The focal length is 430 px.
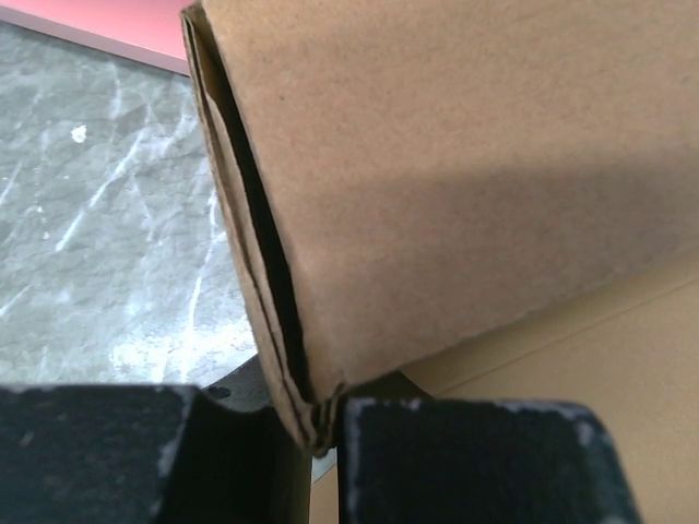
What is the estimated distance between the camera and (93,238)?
230mm

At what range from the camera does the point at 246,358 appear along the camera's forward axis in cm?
22.1

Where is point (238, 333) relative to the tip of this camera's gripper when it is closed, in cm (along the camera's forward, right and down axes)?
(7.5, -5.1, 1.8)

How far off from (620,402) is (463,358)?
82 mm

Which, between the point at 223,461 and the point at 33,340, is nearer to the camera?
the point at 223,461

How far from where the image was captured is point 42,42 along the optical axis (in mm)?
254

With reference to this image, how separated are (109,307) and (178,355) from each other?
0.148 feet

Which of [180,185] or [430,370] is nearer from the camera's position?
[430,370]

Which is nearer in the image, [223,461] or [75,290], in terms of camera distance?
[223,461]

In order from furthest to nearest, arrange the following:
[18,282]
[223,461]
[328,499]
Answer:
[18,282] → [328,499] → [223,461]

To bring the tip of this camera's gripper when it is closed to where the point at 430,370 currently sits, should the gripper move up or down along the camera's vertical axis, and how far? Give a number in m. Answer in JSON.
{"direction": "down", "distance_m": 0.036}

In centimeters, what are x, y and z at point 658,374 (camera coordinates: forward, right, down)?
(21.3, 15.6, 5.6)

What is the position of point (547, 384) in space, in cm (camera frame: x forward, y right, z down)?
(21.6, 10.1, 6.1)

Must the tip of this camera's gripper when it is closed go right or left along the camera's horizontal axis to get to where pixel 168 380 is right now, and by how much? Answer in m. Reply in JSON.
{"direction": "left", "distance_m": 0.086}

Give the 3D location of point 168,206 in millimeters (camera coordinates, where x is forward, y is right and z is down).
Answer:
(236, -99, -32)

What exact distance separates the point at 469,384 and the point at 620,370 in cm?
7.8

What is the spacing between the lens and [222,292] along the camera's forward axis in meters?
0.228

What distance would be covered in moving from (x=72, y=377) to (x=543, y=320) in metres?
0.243

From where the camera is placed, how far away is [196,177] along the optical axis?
9.48 inches

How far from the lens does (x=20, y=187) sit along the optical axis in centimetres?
23.4

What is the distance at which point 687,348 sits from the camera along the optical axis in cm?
21.3

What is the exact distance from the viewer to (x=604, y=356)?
0.216 m

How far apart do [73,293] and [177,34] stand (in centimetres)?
14.9

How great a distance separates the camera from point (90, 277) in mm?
226

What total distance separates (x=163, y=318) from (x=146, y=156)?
0.093 m

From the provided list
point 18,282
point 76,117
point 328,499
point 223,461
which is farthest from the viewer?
point 76,117

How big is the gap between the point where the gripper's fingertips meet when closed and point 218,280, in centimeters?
10.3
